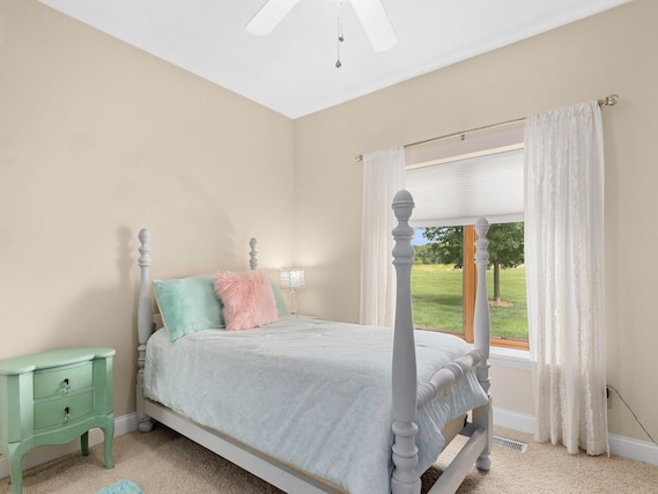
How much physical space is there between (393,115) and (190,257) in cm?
217

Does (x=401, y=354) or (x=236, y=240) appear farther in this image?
(x=236, y=240)

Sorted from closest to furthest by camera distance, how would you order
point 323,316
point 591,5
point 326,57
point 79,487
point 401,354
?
1. point 401,354
2. point 79,487
3. point 591,5
4. point 326,57
5. point 323,316

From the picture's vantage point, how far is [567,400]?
231 cm

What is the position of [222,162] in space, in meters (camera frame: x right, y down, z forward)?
(-0.96, -0.76, 3.33)

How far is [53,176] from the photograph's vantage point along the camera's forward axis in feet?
7.64

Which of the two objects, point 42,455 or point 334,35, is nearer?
point 42,455

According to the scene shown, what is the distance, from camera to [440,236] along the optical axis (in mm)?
3285

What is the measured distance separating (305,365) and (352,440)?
39 cm

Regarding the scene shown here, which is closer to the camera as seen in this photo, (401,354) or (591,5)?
(401,354)

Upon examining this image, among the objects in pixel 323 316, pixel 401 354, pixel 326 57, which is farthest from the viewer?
pixel 323 316

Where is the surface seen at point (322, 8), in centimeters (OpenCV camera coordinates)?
(-4, -152, 235)

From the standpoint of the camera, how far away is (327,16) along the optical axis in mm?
2436

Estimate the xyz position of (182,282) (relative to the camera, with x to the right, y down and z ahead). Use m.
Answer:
(-1.04, 0.26, 2.62)

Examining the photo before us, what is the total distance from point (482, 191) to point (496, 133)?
44 centimetres

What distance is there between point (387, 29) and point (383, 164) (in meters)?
1.35

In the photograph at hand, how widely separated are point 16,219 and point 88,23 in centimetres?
141

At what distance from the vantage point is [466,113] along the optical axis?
9.48 feet

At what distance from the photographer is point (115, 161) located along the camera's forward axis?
103 inches

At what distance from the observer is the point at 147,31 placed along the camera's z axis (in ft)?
8.57

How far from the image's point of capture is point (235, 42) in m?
2.72

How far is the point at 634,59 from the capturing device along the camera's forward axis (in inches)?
88.2

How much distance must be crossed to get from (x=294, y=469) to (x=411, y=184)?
2384mm
